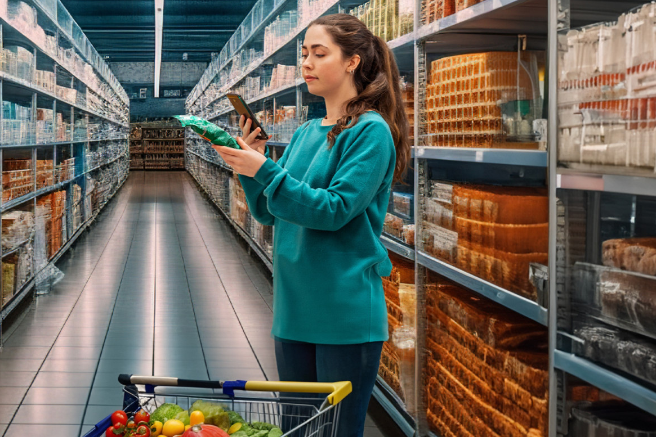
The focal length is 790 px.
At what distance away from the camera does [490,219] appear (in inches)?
109

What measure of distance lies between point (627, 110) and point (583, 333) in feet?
2.02

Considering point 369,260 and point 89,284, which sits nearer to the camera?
point 369,260

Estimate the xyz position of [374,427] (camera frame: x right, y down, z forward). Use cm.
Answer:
(24, 109, 412)

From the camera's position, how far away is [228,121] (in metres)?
14.0

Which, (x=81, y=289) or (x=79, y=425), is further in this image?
(x=81, y=289)

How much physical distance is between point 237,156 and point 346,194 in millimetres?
289

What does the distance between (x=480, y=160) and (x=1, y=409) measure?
2.94m

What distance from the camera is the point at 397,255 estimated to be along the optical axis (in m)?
4.11

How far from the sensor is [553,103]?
2143 mm

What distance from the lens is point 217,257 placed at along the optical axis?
9.85 meters

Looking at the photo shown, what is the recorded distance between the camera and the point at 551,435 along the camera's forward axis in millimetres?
2223

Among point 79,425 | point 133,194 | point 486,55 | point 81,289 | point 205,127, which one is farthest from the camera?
point 133,194

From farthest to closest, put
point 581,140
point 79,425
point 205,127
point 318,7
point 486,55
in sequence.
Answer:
1. point 318,7
2. point 79,425
3. point 486,55
4. point 581,140
5. point 205,127

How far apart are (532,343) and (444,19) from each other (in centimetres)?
125

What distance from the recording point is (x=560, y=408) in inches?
86.8

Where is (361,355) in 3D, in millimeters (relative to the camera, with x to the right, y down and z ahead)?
(90, 373, 2150)

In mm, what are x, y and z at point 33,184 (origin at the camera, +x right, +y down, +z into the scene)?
(-2681, -308, 7009)

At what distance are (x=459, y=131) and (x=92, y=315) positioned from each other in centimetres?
433

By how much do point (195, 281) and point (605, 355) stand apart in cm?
652

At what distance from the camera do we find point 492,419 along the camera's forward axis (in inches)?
107

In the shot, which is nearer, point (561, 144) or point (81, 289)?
point (561, 144)

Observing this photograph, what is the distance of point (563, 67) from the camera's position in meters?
2.11
